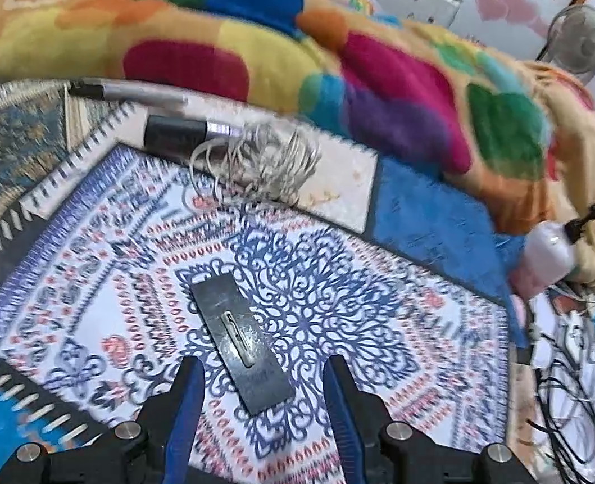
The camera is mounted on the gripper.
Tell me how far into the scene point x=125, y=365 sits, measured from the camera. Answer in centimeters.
About 14.1 cm.
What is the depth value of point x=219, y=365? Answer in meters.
About 0.156 m.
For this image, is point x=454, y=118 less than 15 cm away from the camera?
Nope.
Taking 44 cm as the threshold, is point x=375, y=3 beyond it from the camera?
Yep.
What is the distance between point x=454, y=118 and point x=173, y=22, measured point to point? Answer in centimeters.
About 32.4 cm.
